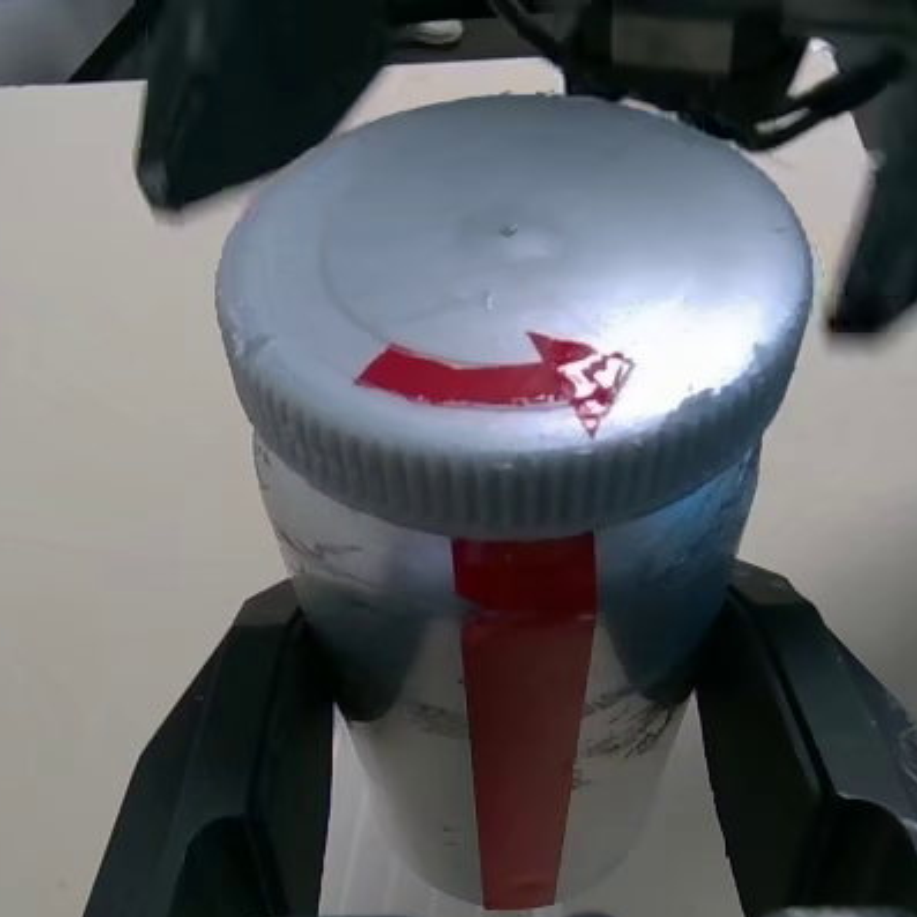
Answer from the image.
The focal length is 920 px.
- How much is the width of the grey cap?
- About 49 mm across.
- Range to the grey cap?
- About 75 mm.
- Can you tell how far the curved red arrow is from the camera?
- 71 mm from the camera.
